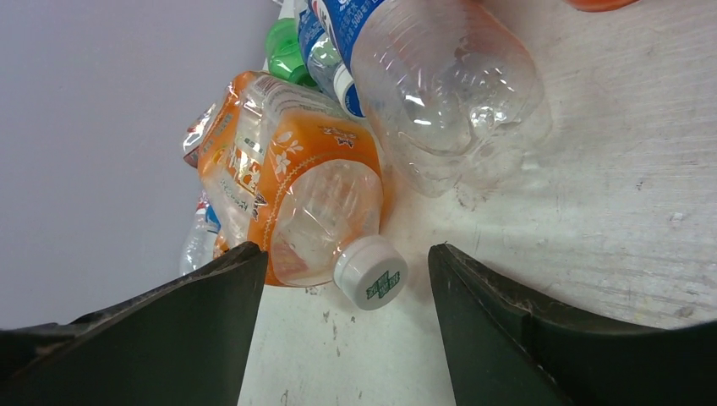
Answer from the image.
Looking at the spot at (188, 288) and the spot at (172, 242), the camera sits closer to the spot at (188, 288).
When the spot at (489, 379) and the spot at (134, 213) are compared by camera distance, the farther is the spot at (134, 213).
Of the pair the spot at (336, 26) and the spot at (535, 213), the one farther out is the spot at (336, 26).
